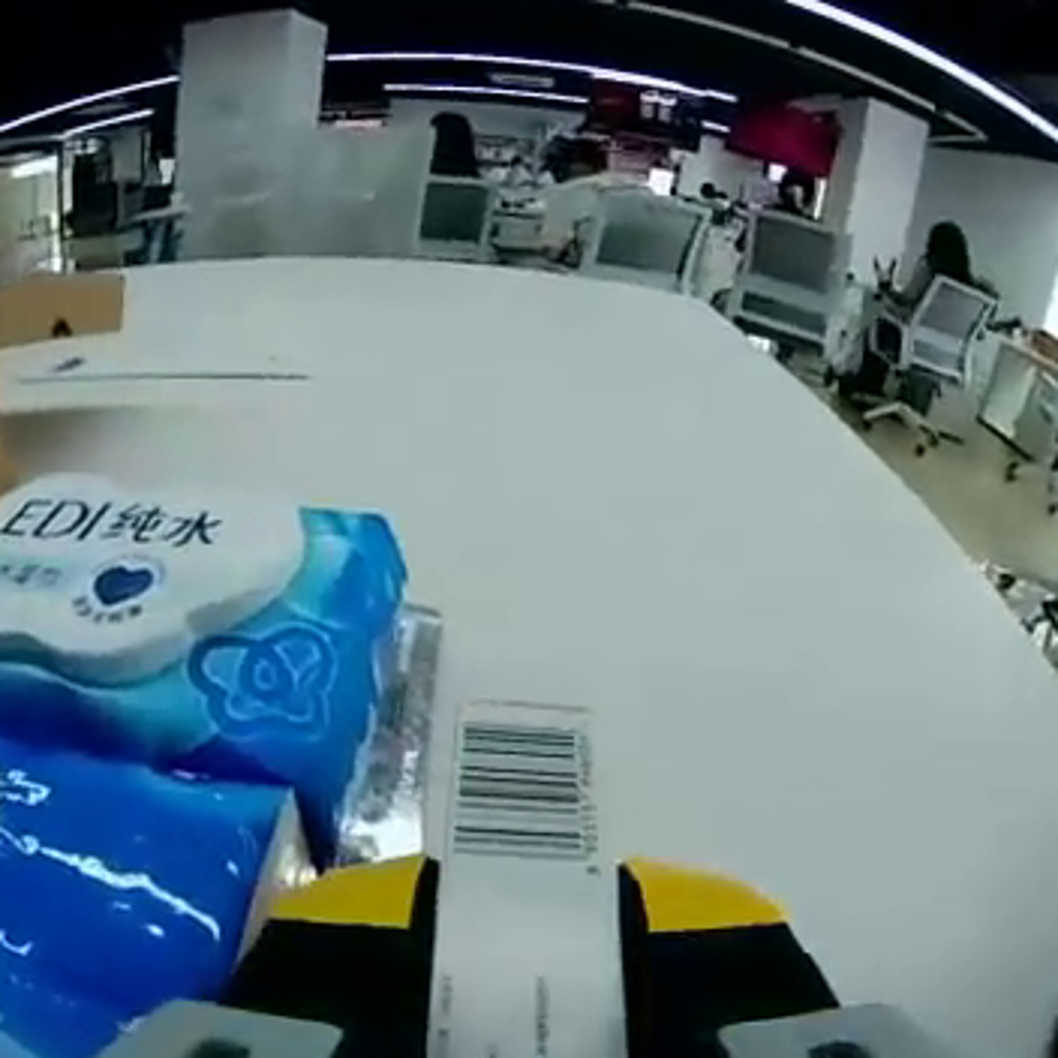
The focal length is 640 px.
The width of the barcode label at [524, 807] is 4 centimetres.
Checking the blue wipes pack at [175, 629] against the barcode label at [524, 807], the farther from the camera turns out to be the barcode label.
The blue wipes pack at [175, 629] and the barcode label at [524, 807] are 11 centimetres apart.
